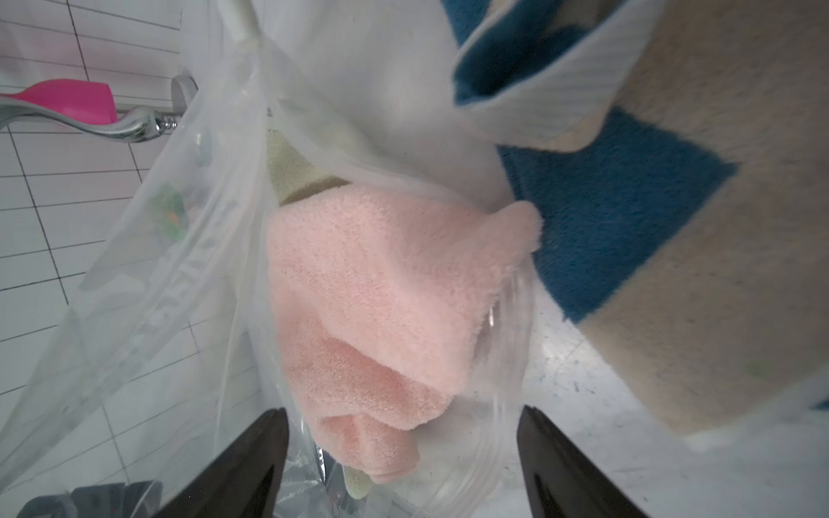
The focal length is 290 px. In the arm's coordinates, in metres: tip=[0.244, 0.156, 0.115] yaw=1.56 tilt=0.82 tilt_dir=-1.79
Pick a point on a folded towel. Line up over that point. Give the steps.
Folded towel: pixel (381, 278)
Spot straight below the gripper: (540, 314)
Gap right in the picture: about -0.062 m
Gap up in the picture: about 0.020 m
Picture right, in the arm's axes = (cos(yaw), sin(yaw)) = (cos(1.56), sin(1.56)) = (0.011, 1.000)
Picture up, in the arm's axes = (-sin(yaw), cos(yaw)) = (-1.000, 0.011)
Move = gap right * picture right + gap up * picture up = -0.062 * (0.011, 1.000) + 0.020 * (-1.000, 0.011) = (-0.021, -0.062) m
Goal = tip + move = (0.244, 0.156) + (-0.021, -0.062) = (0.223, 0.094) m
Length of the move = sqrt((-0.021)^2 + (-0.062)^2) = 0.065 m
Lined up before moving (within 0.02 m)? 0.065 >= 0.02, so no
